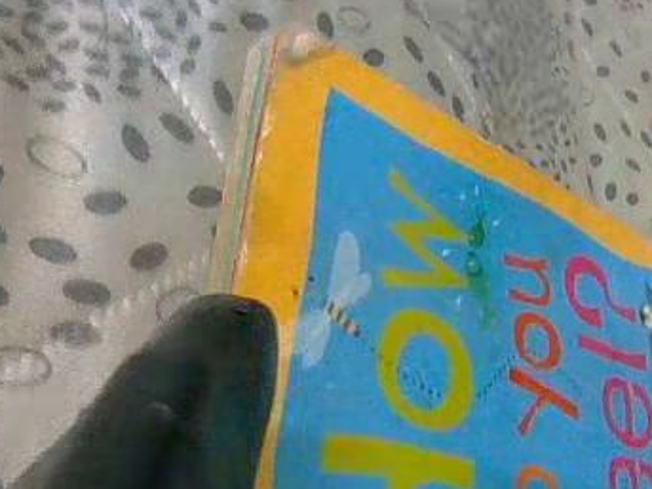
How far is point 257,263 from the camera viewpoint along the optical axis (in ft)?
0.497

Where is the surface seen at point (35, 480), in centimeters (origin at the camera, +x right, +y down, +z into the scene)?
(-2.3, 1.9, 6.4)

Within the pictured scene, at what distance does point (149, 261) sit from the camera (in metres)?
0.155

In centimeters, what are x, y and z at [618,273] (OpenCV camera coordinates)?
(9.1, 0.9, 23.0)

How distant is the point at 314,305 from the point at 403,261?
2.8 cm

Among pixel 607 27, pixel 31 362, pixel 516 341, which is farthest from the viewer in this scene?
pixel 607 27

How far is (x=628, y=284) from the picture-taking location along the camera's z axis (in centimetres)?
23.2

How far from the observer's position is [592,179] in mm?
246

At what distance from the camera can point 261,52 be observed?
0.181 m

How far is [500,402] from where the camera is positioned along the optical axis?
174 millimetres

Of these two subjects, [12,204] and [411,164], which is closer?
[12,204]

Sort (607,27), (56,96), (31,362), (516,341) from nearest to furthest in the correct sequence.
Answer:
(31,362)
(56,96)
(516,341)
(607,27)

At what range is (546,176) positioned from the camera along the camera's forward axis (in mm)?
228

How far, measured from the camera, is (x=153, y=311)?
15.1cm

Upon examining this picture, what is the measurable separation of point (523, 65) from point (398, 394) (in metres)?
0.133

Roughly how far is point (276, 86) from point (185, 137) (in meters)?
0.022

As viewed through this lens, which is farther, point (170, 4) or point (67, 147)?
point (170, 4)

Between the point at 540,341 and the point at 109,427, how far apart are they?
144mm

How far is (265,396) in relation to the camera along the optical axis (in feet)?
0.325

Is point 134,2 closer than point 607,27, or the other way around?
point 134,2

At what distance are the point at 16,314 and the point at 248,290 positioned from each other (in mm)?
39

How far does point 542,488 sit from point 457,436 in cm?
3.0

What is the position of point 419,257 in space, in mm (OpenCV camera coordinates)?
(21, 3, 174)
